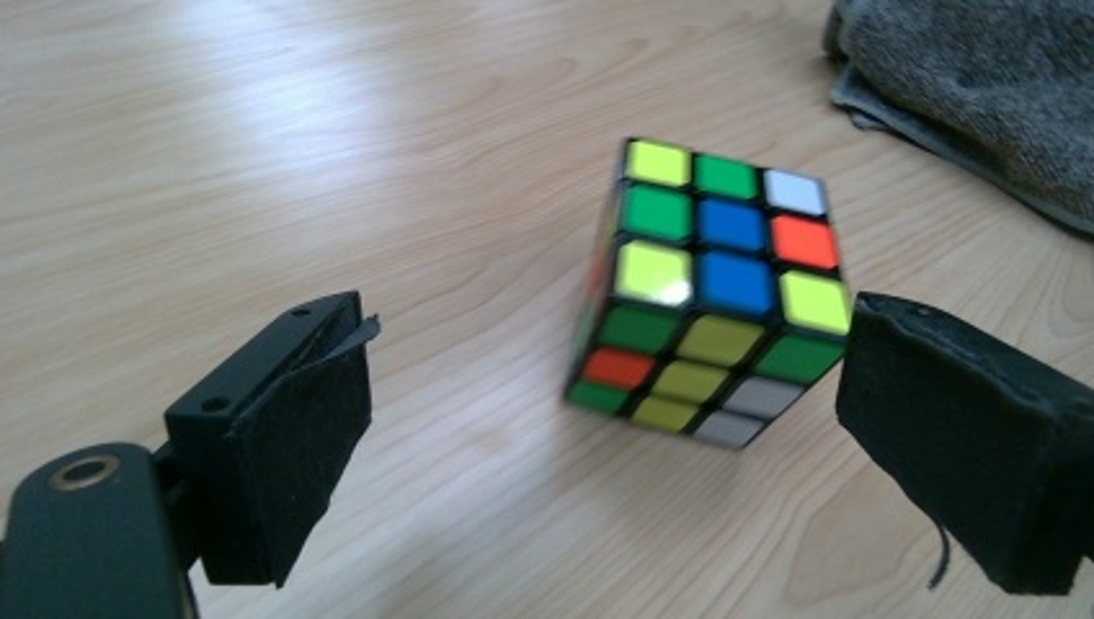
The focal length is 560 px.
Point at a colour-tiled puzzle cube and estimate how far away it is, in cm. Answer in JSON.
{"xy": [716, 315], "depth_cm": 11.9}
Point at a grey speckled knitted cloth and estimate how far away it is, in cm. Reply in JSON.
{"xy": [966, 70], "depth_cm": 25.5}
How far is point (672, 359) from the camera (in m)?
0.134
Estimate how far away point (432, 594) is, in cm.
13.1
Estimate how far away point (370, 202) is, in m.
0.200
